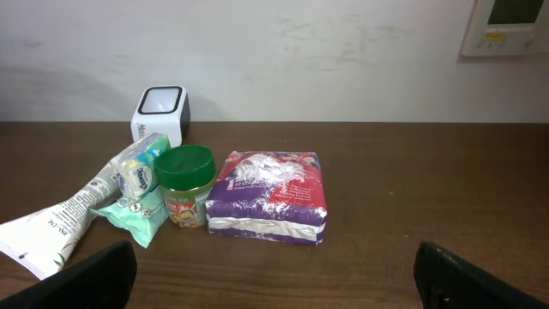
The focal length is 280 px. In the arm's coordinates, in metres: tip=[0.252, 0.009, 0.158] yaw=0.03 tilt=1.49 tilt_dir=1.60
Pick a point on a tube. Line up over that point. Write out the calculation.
Tube: at (40, 236)
Going straight down, the gripper lands: below the image
Gap right in the image ≈ -0.236 m
Gap up in the image ≈ 0.135 m
Image right, in the arm's axes = (cos(yaw), sin(yaw)) = (cos(0.03), sin(0.03)) = (1.000, 0.030)
Image up, in the arm's axes = (-sin(yaw), cos(yaw)) = (-0.030, 1.000)
Move = gap right × image right + gap up × image up = -0.236 × (1.000, 0.030) + 0.135 × (-0.030, 1.000) = (-0.240, 0.128) m
Goal = tip + move = (0.252, 0.009) + (-0.240, 0.128) = (0.012, 0.137) m
Length of the move = √((-0.240)² + 0.128²) = 0.272 m
Lined up already (within 0.02 m)? 0.272 ≥ 0.02, so no
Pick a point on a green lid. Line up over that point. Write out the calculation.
Green lid: at (185, 164)
Going straight down, the gripper lands: below the image
Gap right in the image ≈ -0.100 m
Gap up in the image ≈ 0.202 m
Image right, in the arm's axes = (cos(yaw), sin(yaw)) = (cos(0.03), sin(0.03)) = (1.000, 0.030)
Image up, in the arm's axes = (-sin(yaw), cos(yaw)) = (-0.030, 1.000)
Move = gap right × image right + gap up × image up = -0.100 × (1.000, 0.030) + 0.202 × (-0.030, 1.000) = (-0.106, 0.199) m
Goal = tip + move = (0.252, 0.009) + (-0.106, 0.199) = (0.146, 0.208) m
Length of the move = √((-0.106)² + 0.199²) = 0.225 m
Lined up already (within 0.02 m)? 0.225 ≥ 0.02, so no
